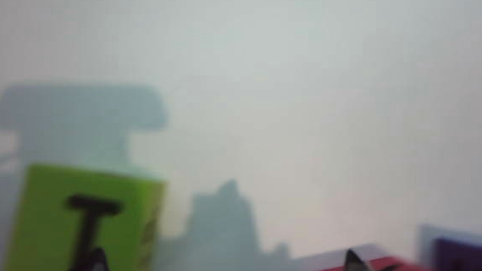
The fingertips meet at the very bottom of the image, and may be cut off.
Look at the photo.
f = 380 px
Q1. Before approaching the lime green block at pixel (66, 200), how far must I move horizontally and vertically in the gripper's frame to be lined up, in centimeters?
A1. Left 7.0 cm and down 2.8 cm

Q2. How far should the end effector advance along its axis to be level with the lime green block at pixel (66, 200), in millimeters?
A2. 53 mm

